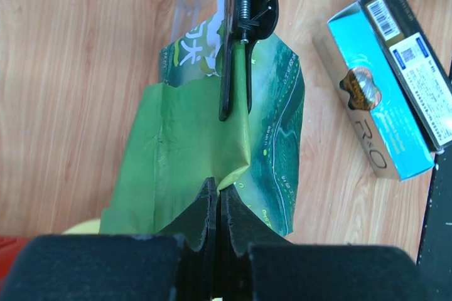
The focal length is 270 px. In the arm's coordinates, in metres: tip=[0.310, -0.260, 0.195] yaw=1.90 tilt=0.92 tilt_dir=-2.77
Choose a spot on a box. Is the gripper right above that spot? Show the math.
Box: pixel (409, 118)
Going straight down, the gripper lands at: (226, 172)
Offset right in the image ≈ 0.193 m
Offset up in the image ≈ 0.060 m
Image right, in the arm's axes = (cos(yaw), sin(yaw)) = (cos(1.90), sin(1.90)) = (-0.323, 0.946)
Image up, in the arm's axes = (-sin(yaw), cos(yaw)) = (-0.946, -0.323)
Move = offset right * image right + offset up * image up = 0.193 * (-0.323, 0.946) + 0.060 * (-0.946, -0.323) = (-0.119, 0.163) m
Goal = tip + move = (0.310, -0.260) + (-0.119, 0.163) = (0.191, -0.097) m
Length of the move = sqrt((-0.119)^2 + 0.163^2) = 0.202 m
Lined up (within 0.02 m)? 0.202 >= 0.02, so no
